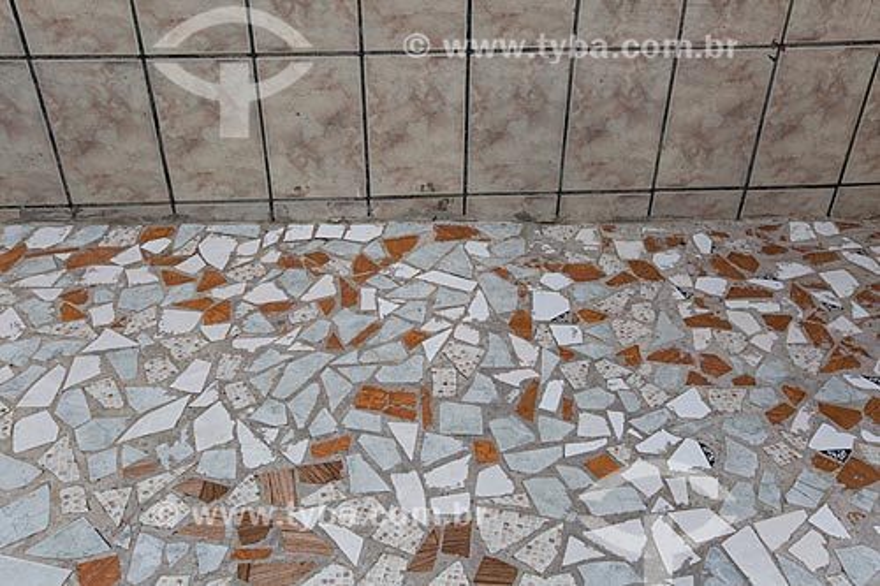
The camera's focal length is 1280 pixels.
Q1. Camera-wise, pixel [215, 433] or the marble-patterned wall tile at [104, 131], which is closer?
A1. pixel [215, 433]

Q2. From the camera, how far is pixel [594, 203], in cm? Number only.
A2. 177

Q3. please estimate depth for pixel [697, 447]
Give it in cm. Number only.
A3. 142

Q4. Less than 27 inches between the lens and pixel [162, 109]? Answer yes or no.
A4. No.

